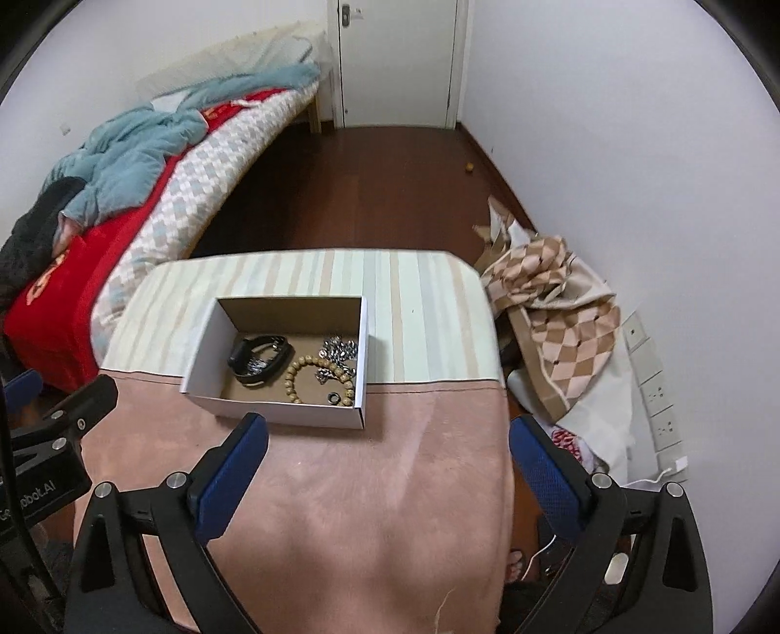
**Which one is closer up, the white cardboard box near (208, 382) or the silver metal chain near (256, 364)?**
the white cardboard box

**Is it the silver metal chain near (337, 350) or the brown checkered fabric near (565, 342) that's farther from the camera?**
the brown checkered fabric

